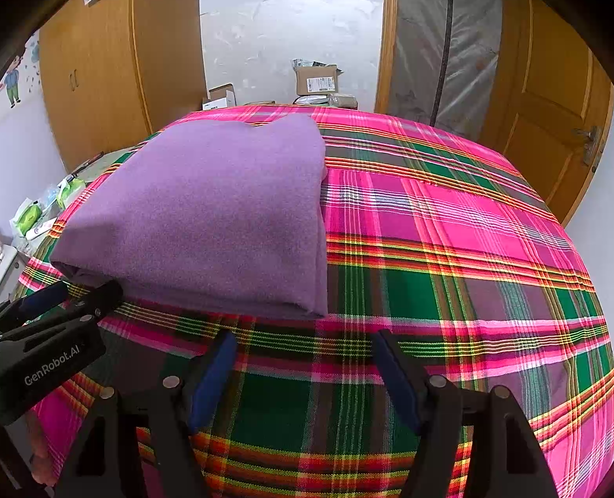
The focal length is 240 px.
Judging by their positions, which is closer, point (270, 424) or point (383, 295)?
point (270, 424)

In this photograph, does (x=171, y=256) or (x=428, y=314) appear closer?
(x=171, y=256)

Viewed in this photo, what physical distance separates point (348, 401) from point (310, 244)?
79 mm

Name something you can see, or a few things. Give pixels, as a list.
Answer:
- wooden door (551, 96)

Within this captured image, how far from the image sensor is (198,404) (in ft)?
0.20

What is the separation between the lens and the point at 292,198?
131 mm

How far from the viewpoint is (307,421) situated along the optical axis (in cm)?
9.1

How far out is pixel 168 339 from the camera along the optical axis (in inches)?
4.55

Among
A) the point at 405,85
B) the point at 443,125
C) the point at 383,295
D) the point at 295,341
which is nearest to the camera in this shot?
the point at 295,341

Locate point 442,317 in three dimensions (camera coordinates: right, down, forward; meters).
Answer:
(0.085, 0.041, 0.128)

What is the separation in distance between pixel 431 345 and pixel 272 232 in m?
0.11

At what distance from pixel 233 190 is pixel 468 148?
1.511ft

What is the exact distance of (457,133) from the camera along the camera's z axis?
133.7 cm

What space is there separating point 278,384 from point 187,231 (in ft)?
0.29

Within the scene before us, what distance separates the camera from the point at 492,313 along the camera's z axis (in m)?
0.13

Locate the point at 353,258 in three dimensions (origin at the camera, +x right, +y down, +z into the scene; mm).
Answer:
(31, 6, 160)

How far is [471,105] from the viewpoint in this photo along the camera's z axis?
3.764ft

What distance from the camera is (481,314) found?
12.8 centimetres
